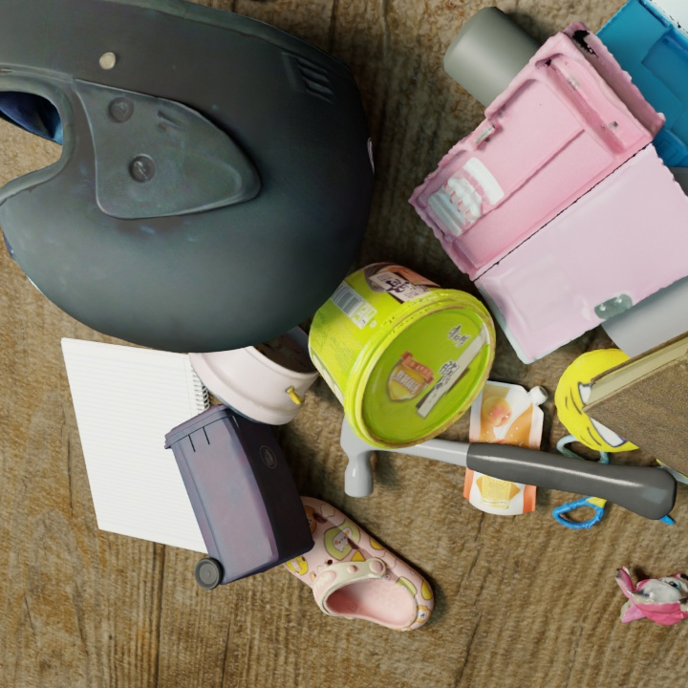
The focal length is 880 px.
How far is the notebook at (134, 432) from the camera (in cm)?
96.5
